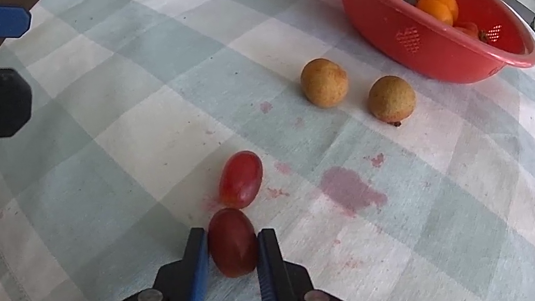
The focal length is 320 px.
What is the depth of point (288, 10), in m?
0.238
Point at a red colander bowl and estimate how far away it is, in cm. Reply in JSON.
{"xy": [409, 36], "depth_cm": 16.4}
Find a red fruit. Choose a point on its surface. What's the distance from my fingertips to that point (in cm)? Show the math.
Where the fingertips would meet: at (233, 245), depth ≈ 12.9 cm
Red fruit: at (242, 175), depth ≈ 13.6 cm
Forward = object depth - fingertip depth = 13.6 - 12.9 = 0.7 cm
Right of the fingertips ≈ 0.4 cm
Down from the fingertips ≈ -2.9 cm
Straight-line distance = √(forward² + right² + down²) = √(0.7² + 0.4² + (-2.9)²) = 3.0 cm
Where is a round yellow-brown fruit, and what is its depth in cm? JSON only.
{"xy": [322, 77], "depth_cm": 16.1}
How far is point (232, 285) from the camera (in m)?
0.121
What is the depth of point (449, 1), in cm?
21.4
